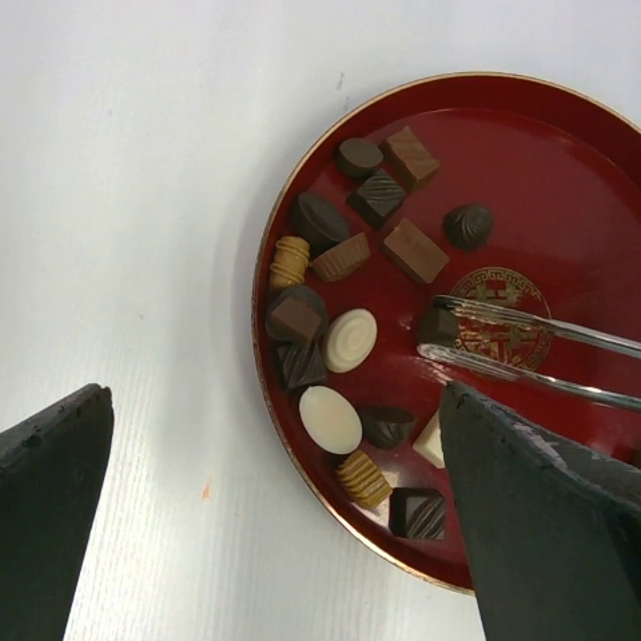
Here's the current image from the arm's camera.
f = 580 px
<question>To tow the gold emblem further from the centre of the photo, which side of it should the rope be tied to, left or right?</question>
<answer>Right</answer>
<question>After a horizontal flip of this photo, the gold emblem would be on which side of the gripper: left or right?</question>
<answer>Left</answer>
